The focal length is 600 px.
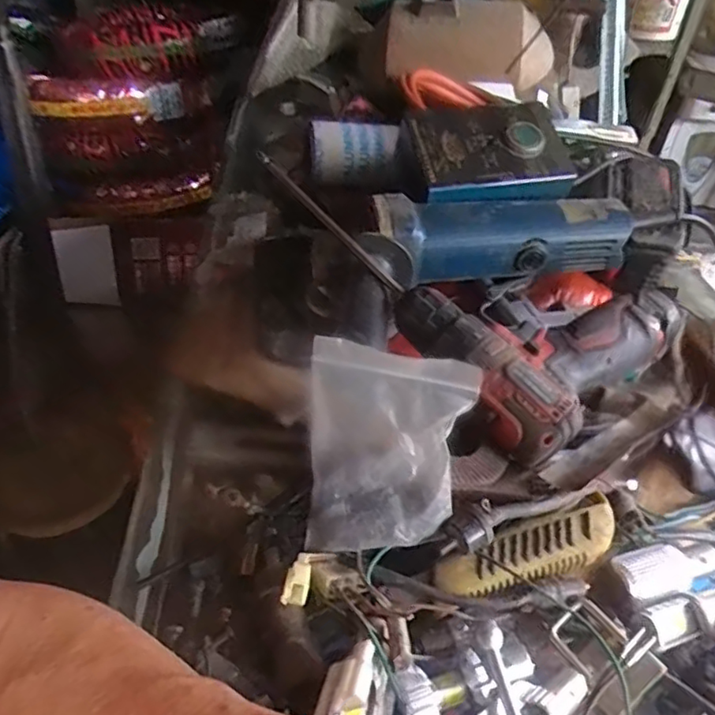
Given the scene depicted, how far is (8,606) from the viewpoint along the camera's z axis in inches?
11.62

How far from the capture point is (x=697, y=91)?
631mm

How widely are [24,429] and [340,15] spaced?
958 millimetres

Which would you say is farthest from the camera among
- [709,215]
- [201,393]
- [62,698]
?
[709,215]

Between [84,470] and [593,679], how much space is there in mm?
1195

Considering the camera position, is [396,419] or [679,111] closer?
[396,419]

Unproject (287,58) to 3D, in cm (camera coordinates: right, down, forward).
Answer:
(-11.5, -49.5, 98.5)

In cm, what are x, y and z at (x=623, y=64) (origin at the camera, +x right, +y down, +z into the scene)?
(47.8, -52.7, 107.1)

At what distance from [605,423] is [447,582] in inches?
6.86

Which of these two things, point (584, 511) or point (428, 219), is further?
point (428, 219)

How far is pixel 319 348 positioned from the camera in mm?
345

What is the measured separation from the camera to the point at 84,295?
4.082 feet

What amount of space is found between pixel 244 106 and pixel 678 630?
0.955m

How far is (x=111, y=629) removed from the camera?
0.931ft

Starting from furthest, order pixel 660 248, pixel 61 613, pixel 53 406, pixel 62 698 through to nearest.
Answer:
pixel 53 406, pixel 660 248, pixel 61 613, pixel 62 698

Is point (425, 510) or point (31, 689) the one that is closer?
point (31, 689)

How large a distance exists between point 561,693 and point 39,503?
1.249 m

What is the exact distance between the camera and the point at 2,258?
3.431ft

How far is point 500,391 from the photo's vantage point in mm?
373

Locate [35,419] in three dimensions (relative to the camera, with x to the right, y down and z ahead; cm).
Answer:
(-62.4, 12.0, 115.4)

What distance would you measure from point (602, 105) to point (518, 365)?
90.6 centimetres

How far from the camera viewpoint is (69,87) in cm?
120.7

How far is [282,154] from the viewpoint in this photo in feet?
2.985
